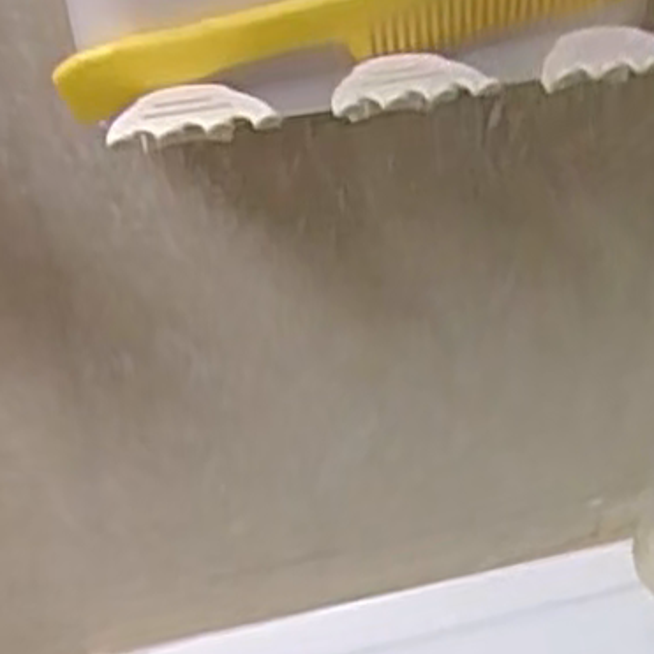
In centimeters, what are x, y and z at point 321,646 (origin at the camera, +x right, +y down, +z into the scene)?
(-0.3, 19.7, 74.1)

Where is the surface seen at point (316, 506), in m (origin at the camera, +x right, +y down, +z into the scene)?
(-0.006, 0.107, 0.714)

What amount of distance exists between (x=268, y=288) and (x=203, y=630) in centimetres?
25.7

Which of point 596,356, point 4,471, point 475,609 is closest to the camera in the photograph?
point 4,471

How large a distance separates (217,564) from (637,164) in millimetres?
328

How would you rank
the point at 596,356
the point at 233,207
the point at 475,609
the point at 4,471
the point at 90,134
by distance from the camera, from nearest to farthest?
the point at 90,134 → the point at 233,207 → the point at 4,471 → the point at 596,356 → the point at 475,609

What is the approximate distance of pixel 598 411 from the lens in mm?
710

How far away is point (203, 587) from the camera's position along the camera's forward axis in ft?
2.35

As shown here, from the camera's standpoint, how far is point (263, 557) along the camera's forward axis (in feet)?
2.36

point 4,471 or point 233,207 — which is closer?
point 233,207

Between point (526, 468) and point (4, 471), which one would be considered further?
point (526, 468)

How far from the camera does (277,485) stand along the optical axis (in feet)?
2.28

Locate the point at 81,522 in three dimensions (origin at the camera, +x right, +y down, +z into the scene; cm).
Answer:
(-13.2, 10.6, 65.4)

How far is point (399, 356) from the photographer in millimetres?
651

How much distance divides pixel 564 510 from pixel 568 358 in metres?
0.13

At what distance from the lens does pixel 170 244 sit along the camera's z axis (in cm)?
55.8

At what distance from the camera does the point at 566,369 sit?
2.238ft

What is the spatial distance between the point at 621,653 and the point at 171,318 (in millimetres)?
366

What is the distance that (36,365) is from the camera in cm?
57.3

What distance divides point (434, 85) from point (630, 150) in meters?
0.17

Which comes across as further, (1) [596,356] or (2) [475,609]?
(2) [475,609]

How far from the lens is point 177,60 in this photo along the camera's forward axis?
1.391ft

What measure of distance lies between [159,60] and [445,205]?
0.20 metres
